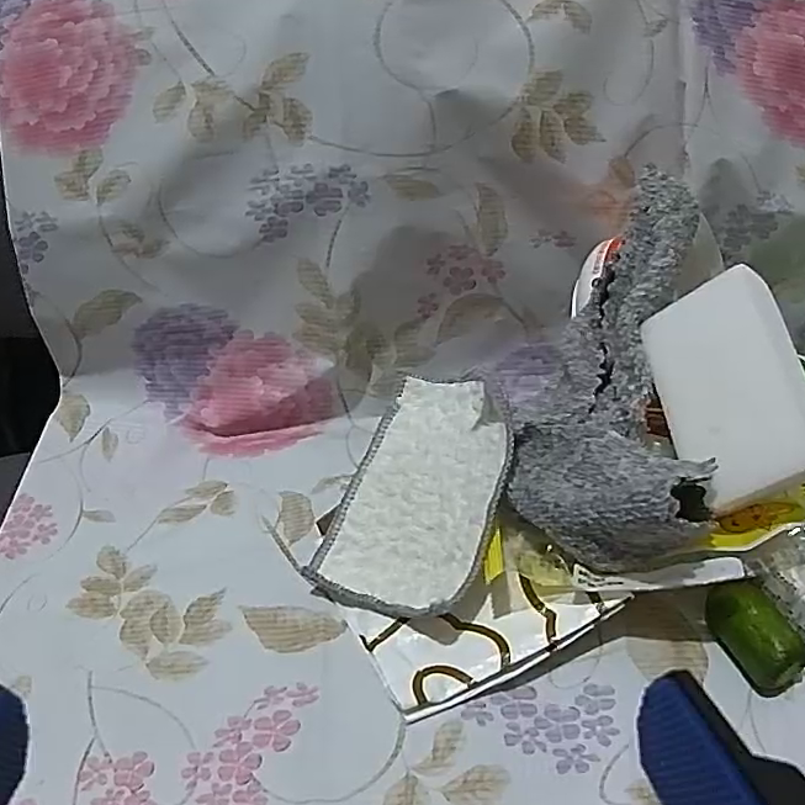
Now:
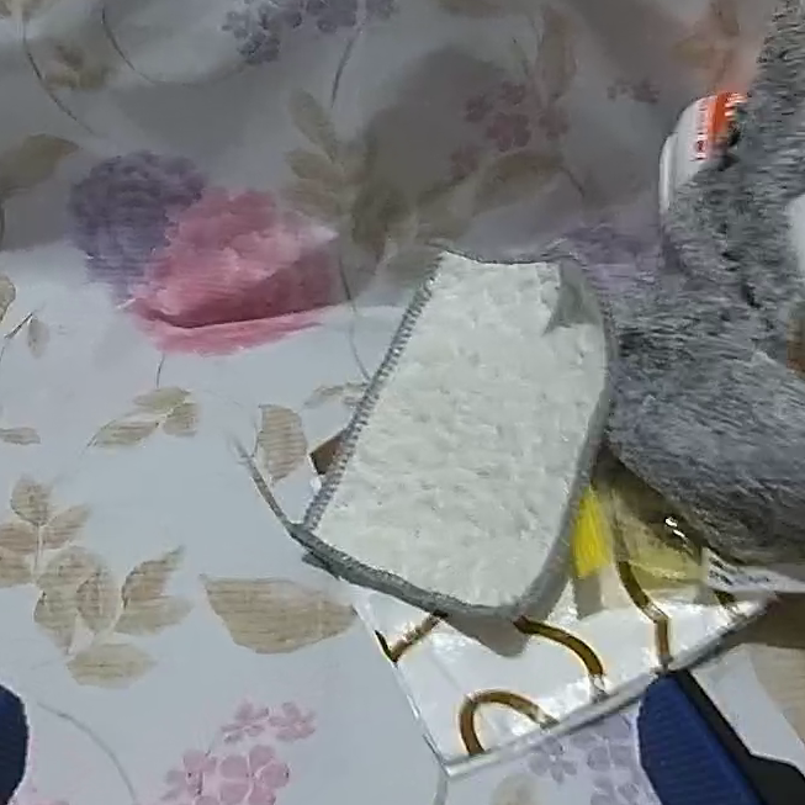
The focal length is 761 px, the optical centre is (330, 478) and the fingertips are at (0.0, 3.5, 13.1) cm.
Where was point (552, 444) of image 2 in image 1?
[473, 504]
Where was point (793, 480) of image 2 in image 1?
[617, 510]
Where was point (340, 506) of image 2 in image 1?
[335, 555]
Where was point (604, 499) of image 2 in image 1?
[510, 538]
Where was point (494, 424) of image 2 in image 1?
[437, 494]
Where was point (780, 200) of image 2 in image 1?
[634, 322]
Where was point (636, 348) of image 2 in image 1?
[532, 436]
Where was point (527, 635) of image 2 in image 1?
[459, 630]
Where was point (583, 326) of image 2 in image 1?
[495, 424]
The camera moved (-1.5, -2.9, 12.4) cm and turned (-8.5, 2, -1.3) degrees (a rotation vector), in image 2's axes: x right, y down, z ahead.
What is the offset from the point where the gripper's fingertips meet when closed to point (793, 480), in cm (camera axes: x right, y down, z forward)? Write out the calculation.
Same point in image 1: (617, 510)
Lens distortion: too large to triangulate
Depth ≈ 17.6 cm
Right of the camera ≈ 12.4 cm
Down from the camera ≈ 0.0 cm
Offset = (right, down, depth) - fingertips = (12.4, 0.0, 17.6) - (0.0, 3.5, 13.1) = (12.4, -3.5, 4.5) cm
Would closing now pinch that exact spot? no
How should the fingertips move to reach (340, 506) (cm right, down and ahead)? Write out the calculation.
Same point in image 1: (335, 555)
Lens distortion: small
Corrected for the turn = (335, 555) rotated by (8.5, -2, 1.3) degrees = (308, 442)
Disparity in y = 442 - 506 = -64 px
Pixels from centre = 442 - 478 = -36 px
Depth = (focal length · move down - pixels from centre · move ahead) / disparity = (761 · (-2.9) - (-36) · 12.4) / (-64) = (-2206.9 - (-446.4)) / (-64) = -1760.5 / (-64) = 27.5 cm
Right of the camera = (x - centre x) · depth / focal length = (340 - 330) · 27.5 / 761 = 0.4 cm
Down from the camera = (y - centre y) · depth / focal length = (506 - 478) · 27.5 / 761 = 1.0 cm
Offset = (right, down, depth) - fingertips = (0.4, 1.0, 27.5) - (0.0, 3.5, 13.1) = (0.4, -2.5, 14.4) cm
Would closing now pinch that exact spot? no
